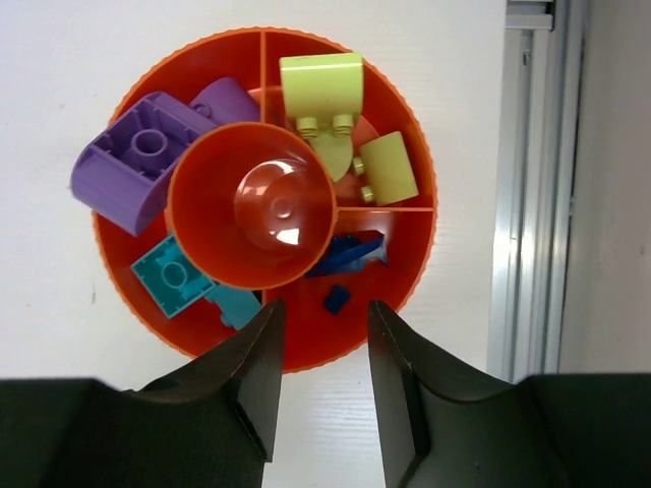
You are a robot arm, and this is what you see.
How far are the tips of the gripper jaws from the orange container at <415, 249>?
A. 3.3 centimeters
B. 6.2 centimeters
B. 6.2 centimeters
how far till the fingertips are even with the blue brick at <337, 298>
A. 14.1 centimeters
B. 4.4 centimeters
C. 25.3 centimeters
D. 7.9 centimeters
B. 4.4 centimeters
